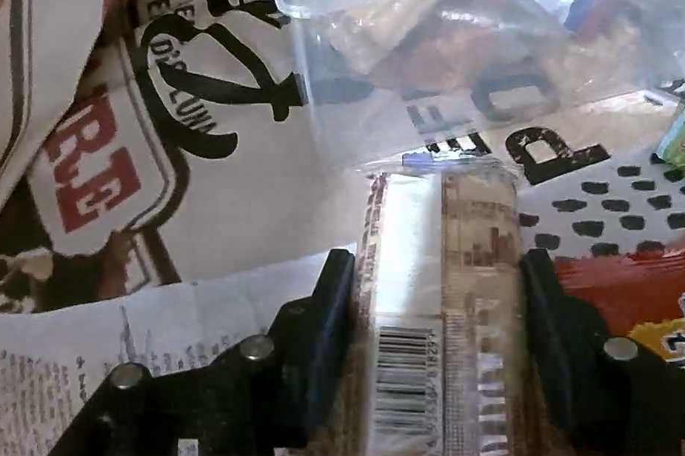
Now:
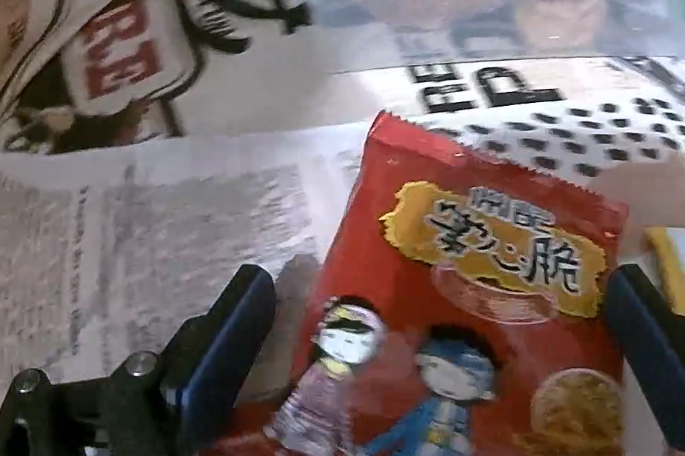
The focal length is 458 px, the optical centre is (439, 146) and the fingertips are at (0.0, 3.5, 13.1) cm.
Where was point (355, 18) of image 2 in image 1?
[356, 90]
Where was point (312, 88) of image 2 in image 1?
[317, 191]
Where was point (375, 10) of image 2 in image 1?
[380, 80]
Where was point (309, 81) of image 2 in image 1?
[313, 182]
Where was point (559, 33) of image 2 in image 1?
[594, 75]
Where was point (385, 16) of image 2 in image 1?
[392, 84]
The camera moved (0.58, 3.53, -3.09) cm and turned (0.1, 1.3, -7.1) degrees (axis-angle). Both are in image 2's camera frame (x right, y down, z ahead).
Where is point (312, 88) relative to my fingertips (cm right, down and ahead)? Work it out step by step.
Match in image 1: (317, 191)
Lens distortion: small
With the camera's turn undone = (317, 191) rotated by (-0.1, -1.3, 7.1) degrees = (301, 176)
Shift in y = 176 - 88 = 88 px
Pixels from centre = 176 - 146 = 30 px
Depth = (focal length · move down - pixels from centre · move ahead) / shift = (458 · 3.53 - 30 · (-3.09)) / 88 = (1616.74 - (-92.7)) / 88 = 1709.44 / 88 = 19.4 cm
Right of the camera ≈ -5.6 cm
Down from the camera ≈ -2.5 cm
From the fingertips = (right, down, depth) - fingertips = (-5.6, -2.5, 19.4) - (0.0, 3.5, 13.1) = (-5.6, -6.0, 6.3) cm
Would closing now pinch that exact spot? no
